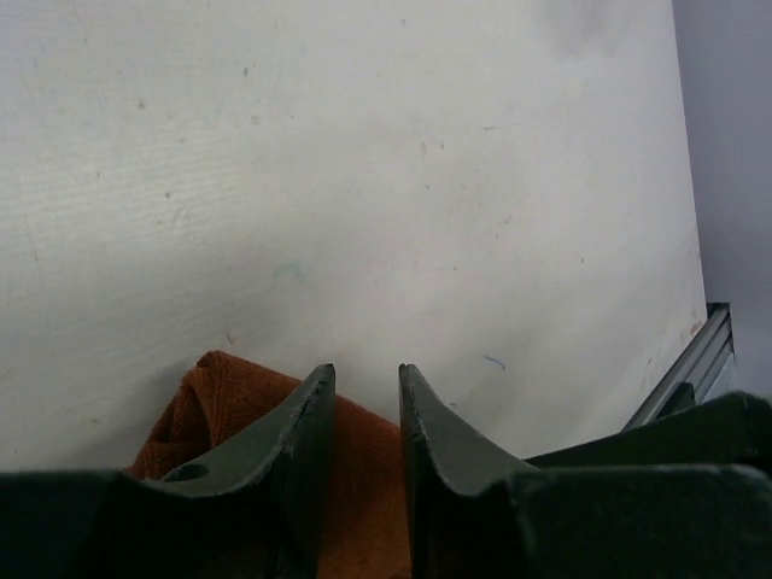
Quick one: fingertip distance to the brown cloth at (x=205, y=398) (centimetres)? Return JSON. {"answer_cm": 4.8}
